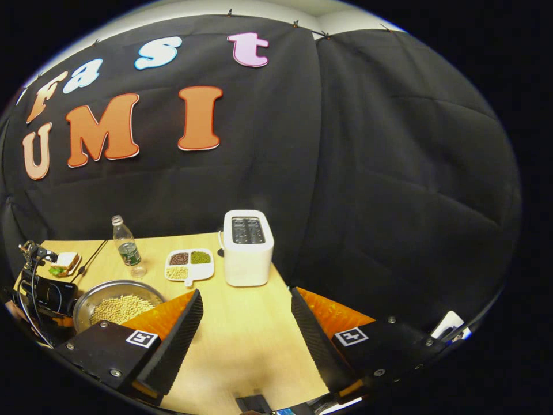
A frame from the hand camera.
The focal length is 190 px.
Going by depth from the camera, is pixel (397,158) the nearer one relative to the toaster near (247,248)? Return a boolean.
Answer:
False
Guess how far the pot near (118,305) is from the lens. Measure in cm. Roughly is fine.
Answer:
25 cm
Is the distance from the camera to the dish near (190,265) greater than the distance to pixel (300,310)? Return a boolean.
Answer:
True
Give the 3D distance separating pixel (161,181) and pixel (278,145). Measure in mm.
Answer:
460 mm
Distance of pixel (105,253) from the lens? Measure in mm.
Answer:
451 mm
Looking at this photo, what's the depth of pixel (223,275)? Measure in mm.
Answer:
498 mm
